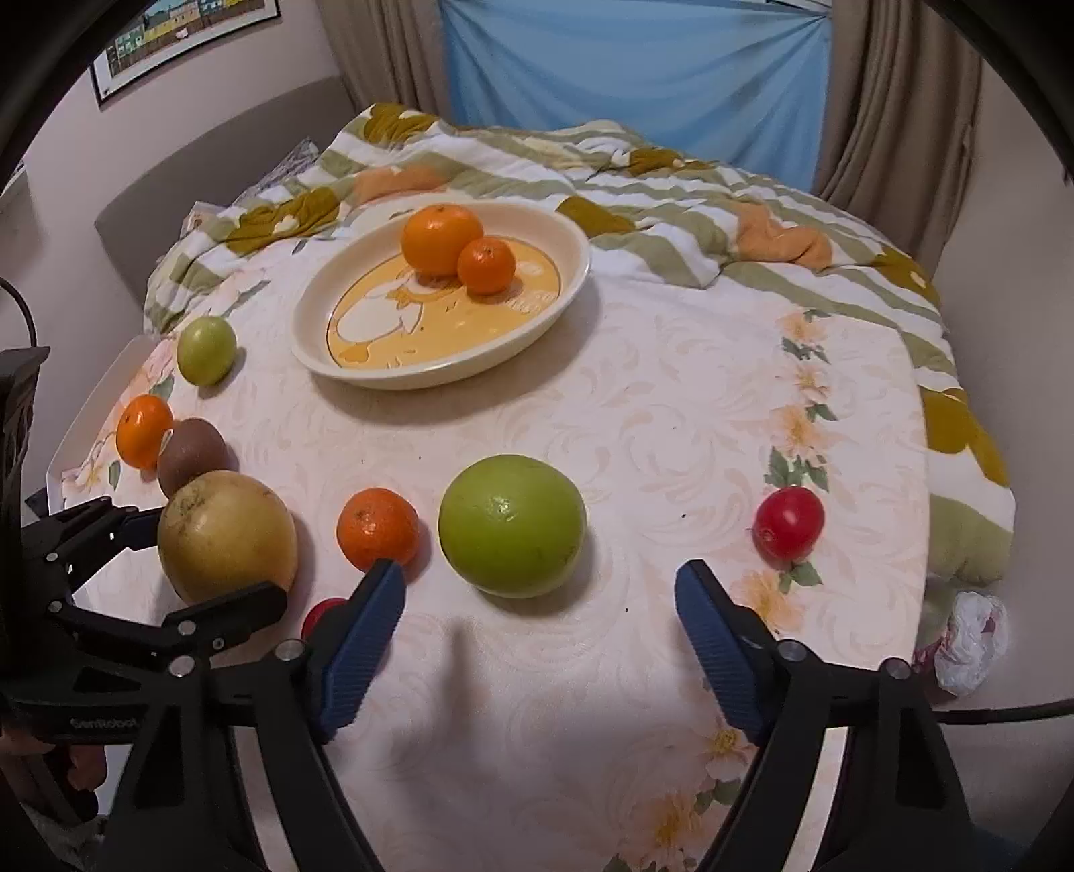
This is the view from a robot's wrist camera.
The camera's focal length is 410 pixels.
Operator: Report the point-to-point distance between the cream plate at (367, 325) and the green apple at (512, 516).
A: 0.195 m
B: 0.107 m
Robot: A: 0.195 m
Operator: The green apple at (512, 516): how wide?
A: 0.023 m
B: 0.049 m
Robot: B: 0.049 m
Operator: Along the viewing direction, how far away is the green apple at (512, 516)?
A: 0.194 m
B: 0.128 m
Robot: B: 0.128 m
